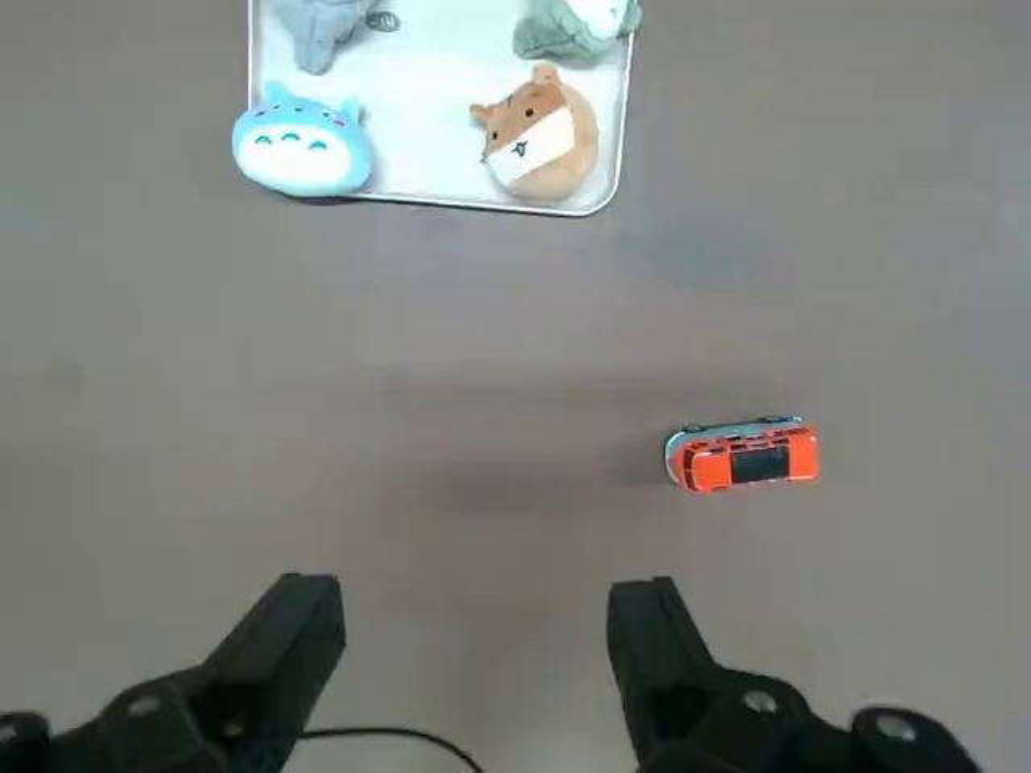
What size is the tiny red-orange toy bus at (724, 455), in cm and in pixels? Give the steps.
Actual span ≈ 12.8 cm
Opposite edges: (665, 463), (817, 445)
Span in pixels = √((817 − 665)² + (463 − 445)²) = 153 px
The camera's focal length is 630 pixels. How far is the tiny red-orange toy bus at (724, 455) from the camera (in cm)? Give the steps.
Distance = focal length × actual span / span in pixels = 630 × 12.8 / 153 = 52.7 cm
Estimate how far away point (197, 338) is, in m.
0.543
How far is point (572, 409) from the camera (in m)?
0.562
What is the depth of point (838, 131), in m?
0.524
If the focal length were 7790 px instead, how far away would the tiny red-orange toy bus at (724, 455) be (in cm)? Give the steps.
Distance = focal length × actual span / span in pixels = 7790 × 12.8 / 153 = 651.7 cm
